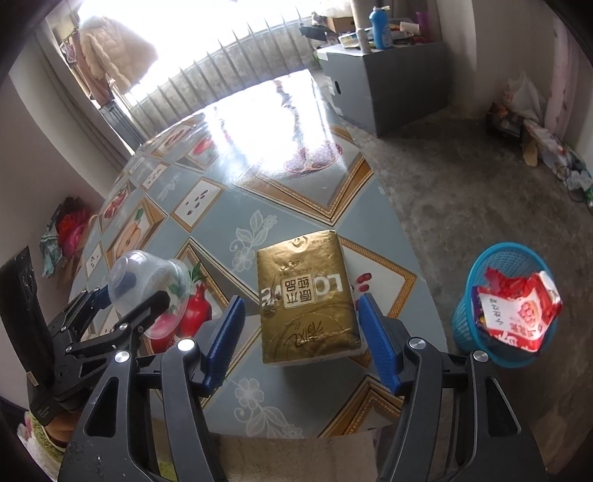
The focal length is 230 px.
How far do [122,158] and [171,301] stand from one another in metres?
1.41

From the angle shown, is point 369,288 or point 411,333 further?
point 369,288

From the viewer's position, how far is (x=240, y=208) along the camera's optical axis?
0.21 m

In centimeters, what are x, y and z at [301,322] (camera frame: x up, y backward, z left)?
(-4.0, -11.2, 0.1)

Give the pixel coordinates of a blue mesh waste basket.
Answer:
[507,292]

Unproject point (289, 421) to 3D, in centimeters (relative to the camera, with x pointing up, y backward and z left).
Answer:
(-10.8, -10.8, 0.9)

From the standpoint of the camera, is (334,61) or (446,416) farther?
(334,61)

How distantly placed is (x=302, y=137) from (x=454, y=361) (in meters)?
0.26

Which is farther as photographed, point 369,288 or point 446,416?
point 446,416

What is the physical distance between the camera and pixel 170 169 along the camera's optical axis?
33.5 cm

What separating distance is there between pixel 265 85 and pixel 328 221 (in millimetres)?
417

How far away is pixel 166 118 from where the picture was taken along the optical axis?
5.955ft

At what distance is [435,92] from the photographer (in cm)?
80.6

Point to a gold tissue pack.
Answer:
(307,296)

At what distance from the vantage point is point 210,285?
7.06 inches

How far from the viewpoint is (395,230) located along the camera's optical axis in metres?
0.16

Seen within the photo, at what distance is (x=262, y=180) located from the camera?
0.738 feet

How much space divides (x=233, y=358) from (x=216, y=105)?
1.729ft

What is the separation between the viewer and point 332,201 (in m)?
0.18

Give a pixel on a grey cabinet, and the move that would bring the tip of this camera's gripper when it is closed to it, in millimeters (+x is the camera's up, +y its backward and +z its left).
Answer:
[386, 77], offset (692, -550, -324)
